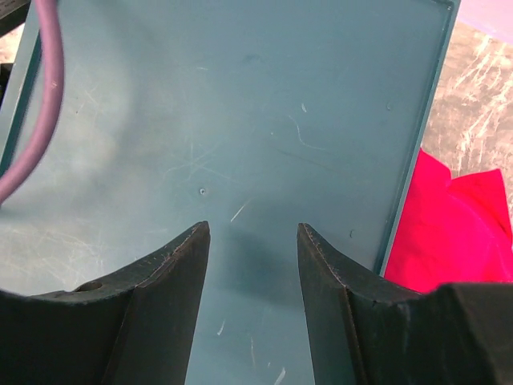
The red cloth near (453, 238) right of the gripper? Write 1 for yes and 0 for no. 1
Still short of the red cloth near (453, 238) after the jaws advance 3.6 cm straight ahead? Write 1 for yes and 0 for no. 1
